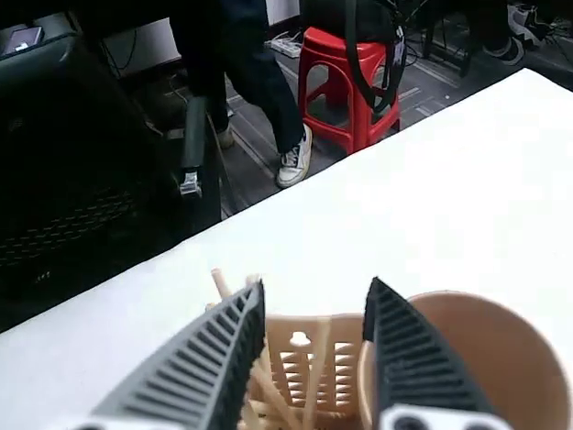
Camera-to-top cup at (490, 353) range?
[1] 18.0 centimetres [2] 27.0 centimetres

1

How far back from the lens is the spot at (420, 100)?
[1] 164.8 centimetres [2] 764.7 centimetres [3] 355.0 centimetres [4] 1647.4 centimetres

1

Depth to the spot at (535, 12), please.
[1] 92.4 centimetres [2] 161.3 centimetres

2

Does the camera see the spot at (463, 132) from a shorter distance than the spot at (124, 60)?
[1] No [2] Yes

2

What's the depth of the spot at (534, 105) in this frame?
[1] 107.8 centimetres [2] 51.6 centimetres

2

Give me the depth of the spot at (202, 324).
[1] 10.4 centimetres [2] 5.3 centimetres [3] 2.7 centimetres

1

